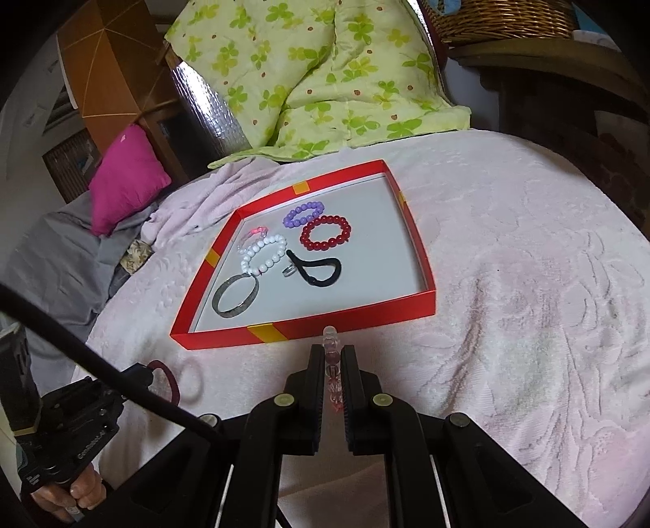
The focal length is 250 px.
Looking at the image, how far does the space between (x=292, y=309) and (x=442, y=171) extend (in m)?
0.307

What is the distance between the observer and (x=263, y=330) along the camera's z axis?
0.200 metres

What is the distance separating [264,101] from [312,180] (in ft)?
1.902

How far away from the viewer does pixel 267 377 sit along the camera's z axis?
0.636 feet

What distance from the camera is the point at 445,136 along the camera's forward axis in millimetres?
447

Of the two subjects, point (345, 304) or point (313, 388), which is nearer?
point (313, 388)

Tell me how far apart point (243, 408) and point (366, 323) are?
4.84 inches

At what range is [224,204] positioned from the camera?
548mm

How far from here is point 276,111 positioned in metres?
0.687

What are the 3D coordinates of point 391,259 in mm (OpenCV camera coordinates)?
(59, -26, 233)

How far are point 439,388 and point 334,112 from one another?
30.43 inches

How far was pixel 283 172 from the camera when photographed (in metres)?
0.571

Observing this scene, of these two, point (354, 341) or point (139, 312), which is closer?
point (354, 341)

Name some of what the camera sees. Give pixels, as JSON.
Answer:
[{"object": "clear-pink bead bracelet", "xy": [331, 345]}, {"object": "clear pink bead bracelet", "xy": [331, 366]}]

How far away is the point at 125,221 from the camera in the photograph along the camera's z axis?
641 mm

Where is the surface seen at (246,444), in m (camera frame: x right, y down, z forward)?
(-0.022, 0.042, 0.055)

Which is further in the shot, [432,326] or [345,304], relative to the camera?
[345,304]

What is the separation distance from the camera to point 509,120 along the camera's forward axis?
0.611 m
